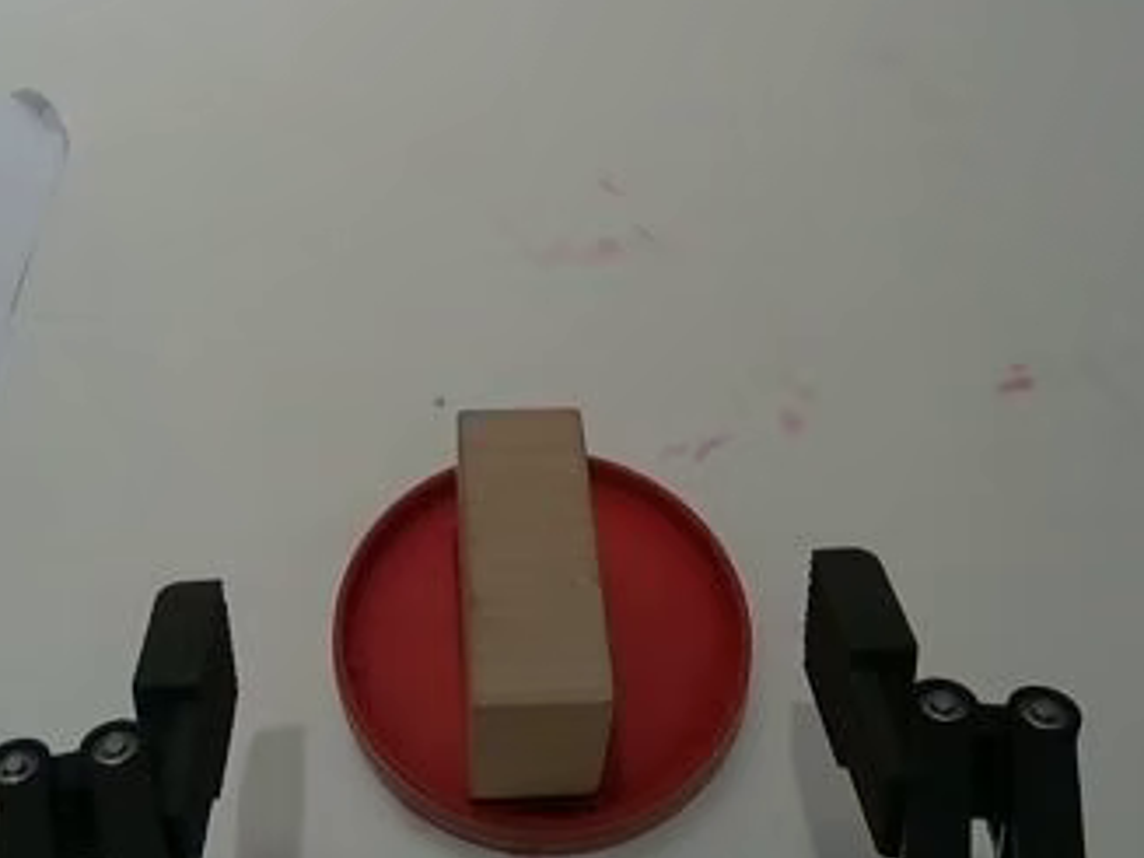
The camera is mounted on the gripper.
In reality, the stamp @ column 537, row 597 is 19 mm wide.
The physical length of the stamp @ column 537, row 597 comes to roughly 55 mm.
